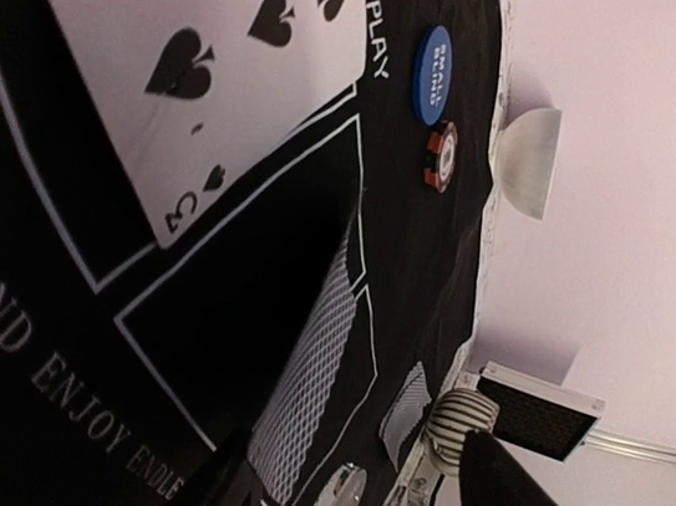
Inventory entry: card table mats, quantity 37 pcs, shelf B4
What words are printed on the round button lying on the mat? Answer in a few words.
Small blind
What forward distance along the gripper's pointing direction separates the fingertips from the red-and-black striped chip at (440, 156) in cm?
15.1
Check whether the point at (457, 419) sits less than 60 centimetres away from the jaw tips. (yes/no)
Yes.
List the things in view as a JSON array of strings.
["black mat with white lines and lettering", "three of spades", "cards with patterned backs", "blue disc", "red and black poker chip", "white bowl-shaped object", "rounded striped object", "dark panel with a pale frame", "pale wall"]
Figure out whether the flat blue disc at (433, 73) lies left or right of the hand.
right
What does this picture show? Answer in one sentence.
A tilted close view of a black card-game mat with playing cards and poker pieces on it, next to a pale wall.
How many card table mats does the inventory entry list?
The entry lists 37 pcs.
